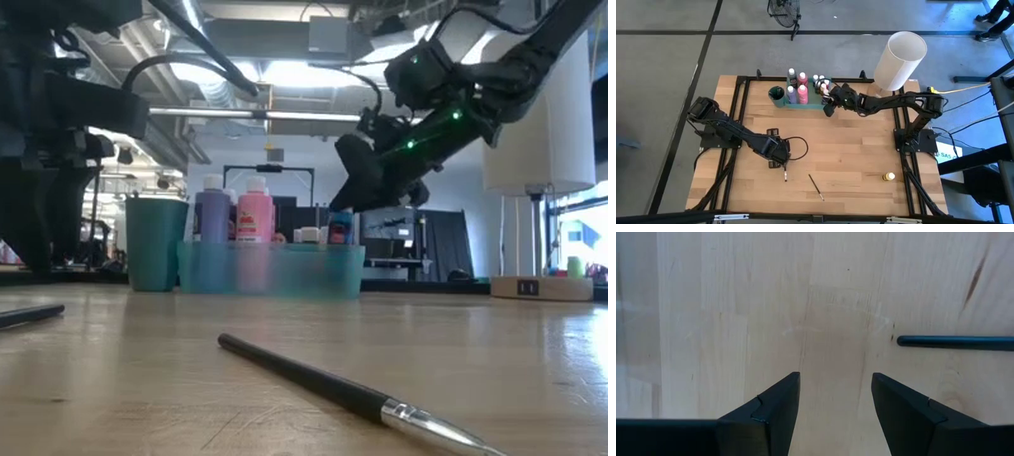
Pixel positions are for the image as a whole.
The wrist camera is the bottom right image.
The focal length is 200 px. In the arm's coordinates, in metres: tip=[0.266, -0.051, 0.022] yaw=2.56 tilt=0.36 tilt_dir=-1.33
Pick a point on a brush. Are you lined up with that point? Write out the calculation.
Brush: pixel (955, 342)
Spot straight below the gripper: (844, 368)
Offset right in the image ≈ 0.066 m
Offset up in the image ≈ 0.020 m
Image right, in the arm's axes = (cos(yaw), sin(yaw)) = (cos(2.56), sin(2.56)) = (-0.836, 0.549)
Image up, in the arm's axes = (-sin(yaw), cos(yaw)) = (-0.549, -0.836)
Move = offset right · image right + offset up · image up = 0.066 · (-0.836, 0.549) + 0.020 · (-0.549, -0.836) = (-0.066, 0.020) m
New position = tip + move = (0.266, -0.051) + (-0.066, 0.020) = (0.200, -0.031) m
Length of the move = √((-0.066)² + 0.020²) = 0.069 m
Lined up (within 0.02 m)? 0.069 ≥ 0.02, so no
